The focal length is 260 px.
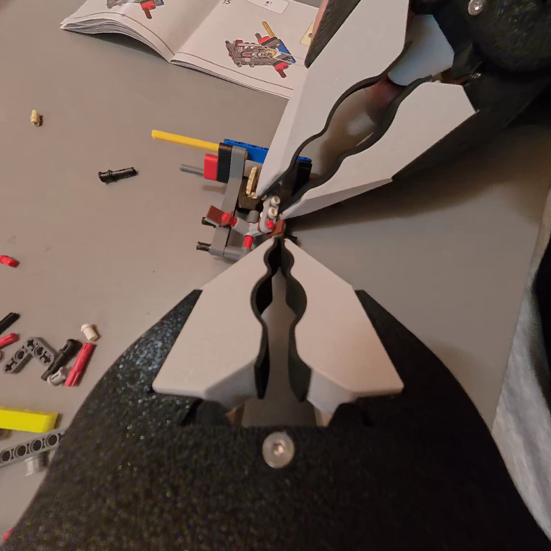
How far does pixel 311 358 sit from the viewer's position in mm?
72

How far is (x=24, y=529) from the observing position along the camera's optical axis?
45 mm

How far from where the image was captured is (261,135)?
0.630ft

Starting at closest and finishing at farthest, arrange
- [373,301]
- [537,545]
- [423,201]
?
1. [537,545]
2. [373,301]
3. [423,201]

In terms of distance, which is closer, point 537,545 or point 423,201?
point 537,545

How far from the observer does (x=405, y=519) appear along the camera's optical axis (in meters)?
0.04

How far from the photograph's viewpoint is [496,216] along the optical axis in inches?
6.16

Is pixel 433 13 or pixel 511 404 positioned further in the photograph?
pixel 511 404

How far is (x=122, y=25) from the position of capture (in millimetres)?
212

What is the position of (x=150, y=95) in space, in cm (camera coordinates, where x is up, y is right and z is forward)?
(14.8, -10.1, 21.4)

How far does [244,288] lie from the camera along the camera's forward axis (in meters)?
0.10

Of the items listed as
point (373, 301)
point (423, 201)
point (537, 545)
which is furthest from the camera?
point (423, 201)

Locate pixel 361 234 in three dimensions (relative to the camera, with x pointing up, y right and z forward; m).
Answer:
(0.026, 0.054, 0.162)

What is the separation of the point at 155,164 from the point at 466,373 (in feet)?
0.78

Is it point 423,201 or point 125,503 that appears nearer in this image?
point 125,503

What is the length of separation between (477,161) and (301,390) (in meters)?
0.19

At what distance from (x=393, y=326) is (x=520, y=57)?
11.5 centimetres

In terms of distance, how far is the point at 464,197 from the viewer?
16.2 cm

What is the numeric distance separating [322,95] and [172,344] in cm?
11.7

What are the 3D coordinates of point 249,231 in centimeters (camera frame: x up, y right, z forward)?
(2.5, -1.4, 14.9)

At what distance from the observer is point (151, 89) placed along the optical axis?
0.22 metres

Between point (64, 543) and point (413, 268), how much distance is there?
0.543 ft

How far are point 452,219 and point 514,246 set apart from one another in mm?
37
